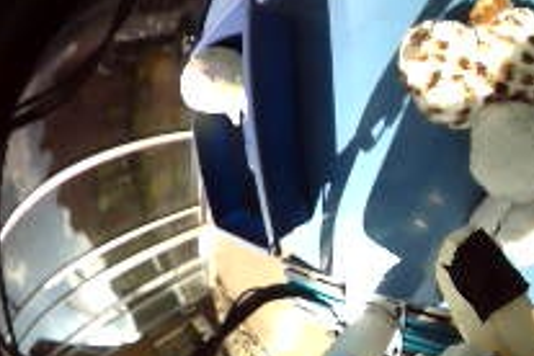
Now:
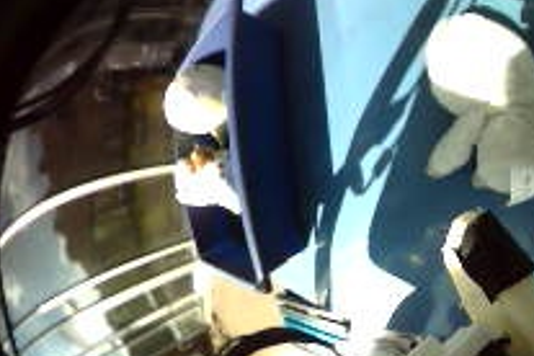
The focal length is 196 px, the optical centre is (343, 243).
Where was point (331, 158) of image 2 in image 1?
[335, 138]
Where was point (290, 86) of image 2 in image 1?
[301, 67]
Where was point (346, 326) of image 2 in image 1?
[343, 289]
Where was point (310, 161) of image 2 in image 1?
[317, 140]
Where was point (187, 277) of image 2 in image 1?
[193, 241]
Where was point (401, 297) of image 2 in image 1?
[392, 267]
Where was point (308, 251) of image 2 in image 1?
[314, 221]
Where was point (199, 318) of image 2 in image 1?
[204, 282]
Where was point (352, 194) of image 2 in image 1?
[356, 172]
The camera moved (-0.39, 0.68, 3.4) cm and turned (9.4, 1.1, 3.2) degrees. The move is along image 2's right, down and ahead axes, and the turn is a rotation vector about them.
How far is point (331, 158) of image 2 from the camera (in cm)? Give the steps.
Match in image 1: (335, 138)
Lens distortion: too large to triangulate
Estimated depth ≈ 22.8 cm
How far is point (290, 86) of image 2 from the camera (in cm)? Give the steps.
Match in image 1: (301, 67)
Lens distortion: too large to triangulate
Estimated depth ≈ 22.0 cm
